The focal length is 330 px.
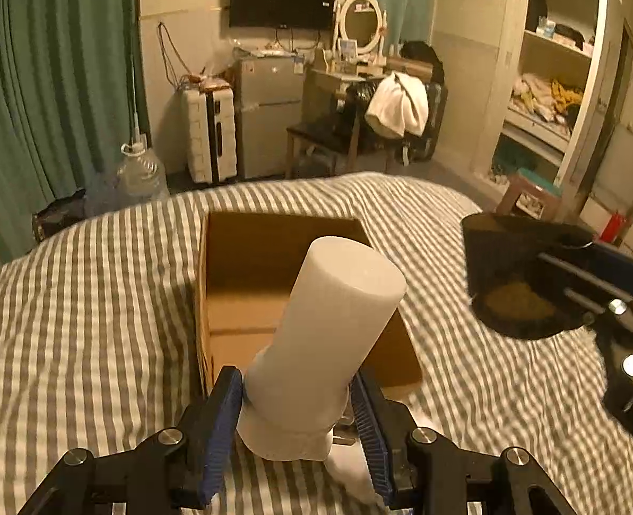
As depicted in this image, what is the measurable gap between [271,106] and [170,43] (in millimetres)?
818

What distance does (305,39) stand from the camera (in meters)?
1.99

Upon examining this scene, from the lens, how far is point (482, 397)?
1.200 feet

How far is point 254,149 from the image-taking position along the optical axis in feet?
6.50

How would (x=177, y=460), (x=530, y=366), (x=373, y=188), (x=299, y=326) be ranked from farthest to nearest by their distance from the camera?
(x=373, y=188) → (x=530, y=366) → (x=299, y=326) → (x=177, y=460)

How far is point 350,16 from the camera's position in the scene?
194.8cm

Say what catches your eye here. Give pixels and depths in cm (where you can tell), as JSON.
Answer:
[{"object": "open cardboard box", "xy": [254, 268], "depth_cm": 42.1}, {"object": "cup", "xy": [514, 279]}]

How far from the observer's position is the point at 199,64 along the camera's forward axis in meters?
1.78

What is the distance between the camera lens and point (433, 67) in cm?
209.2

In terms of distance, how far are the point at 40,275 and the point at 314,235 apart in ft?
1.22

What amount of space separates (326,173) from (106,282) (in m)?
1.98

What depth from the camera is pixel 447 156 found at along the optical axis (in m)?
2.65

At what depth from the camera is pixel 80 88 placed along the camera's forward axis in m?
1.47

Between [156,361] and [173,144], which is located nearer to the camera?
[156,361]

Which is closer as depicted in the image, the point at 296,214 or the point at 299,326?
the point at 299,326

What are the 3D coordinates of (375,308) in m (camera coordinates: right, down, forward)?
(0.016, 0.013, 0.084)

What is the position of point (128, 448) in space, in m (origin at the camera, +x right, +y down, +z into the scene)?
(-0.164, 0.164, 0.215)

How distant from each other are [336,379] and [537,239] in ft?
0.34
